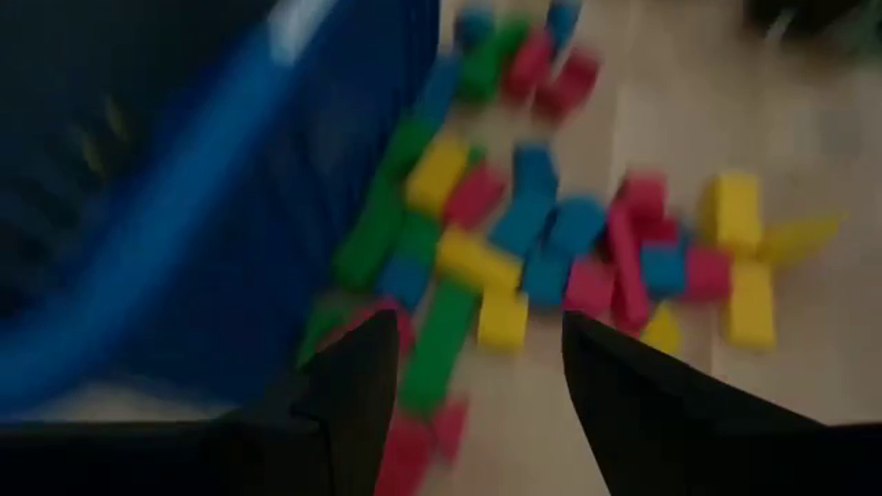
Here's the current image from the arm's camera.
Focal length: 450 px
**Question:** Viewed upside down, would the yellow brick at (751, 301) look higher in the photo than the red block at (476, 194)?
(A) yes
(B) no
**Answer:** A

**Question:** Pulling the yellow brick at (751, 301) to centre it in the picture: is the trailing edge its left or right side?
(A) right
(B) left
**Answer:** A

**Question:** To drag a cursor across this photo from the yellow brick at (751, 301) to the small yellow block at (503, 307), which way would you move the mouse, left or right?
(A) right
(B) left
**Answer:** B

**Question:** Which of the yellow brick at (751, 301) or the red block at (476, 194) sits with a smaller gap to the image's upper border?
(A) the red block
(B) the yellow brick
**Answer:** A

